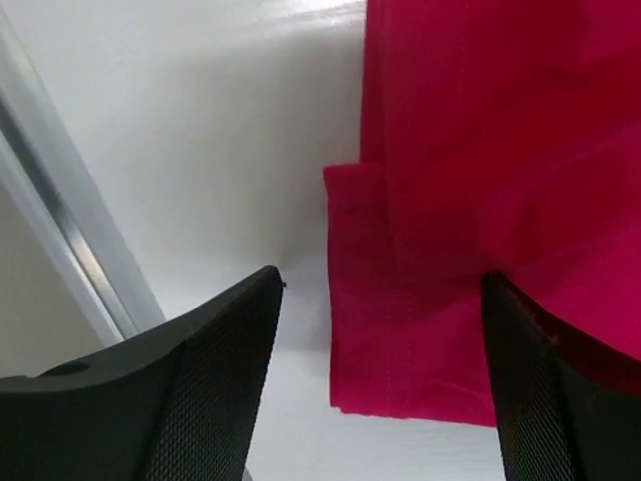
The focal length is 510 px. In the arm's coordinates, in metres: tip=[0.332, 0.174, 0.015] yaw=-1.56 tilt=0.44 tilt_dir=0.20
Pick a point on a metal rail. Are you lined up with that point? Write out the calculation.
Metal rail: at (53, 228)
Where the gripper would land: (377, 275)
Offset right in the picture ≈ -0.114 m
Offset up in the picture ≈ 0.001 m
Picture right, in the arm's axes = (cos(yaw), sin(yaw)) = (cos(-1.56), sin(-1.56)) = (0.011, -1.000)
Picture up, in the arm's axes = (-sin(yaw), cos(yaw)) = (1.000, 0.011)
Move = offset right × picture right + offset up × picture up = -0.114 × (0.011, -1.000) + 0.001 × (1.000, 0.011) = (0.000, 0.114) m
Target = tip + move = (0.332, 0.174) + (0.000, 0.114) = (0.332, 0.288) m
Distance to move = √(0.000² + 0.114²) = 0.114 m
Lined up (within 0.02 m)? 0.114 ≥ 0.02, so no
